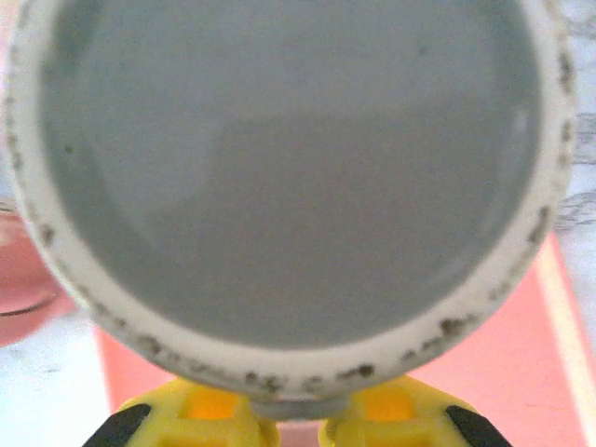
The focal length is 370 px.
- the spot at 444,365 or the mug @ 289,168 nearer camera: The mug @ 289,168.
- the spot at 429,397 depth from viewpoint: 2.6 inches.
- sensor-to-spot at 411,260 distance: 2.3 inches.
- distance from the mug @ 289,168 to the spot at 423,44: 1.2 inches.
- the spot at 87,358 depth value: 10.4 inches.
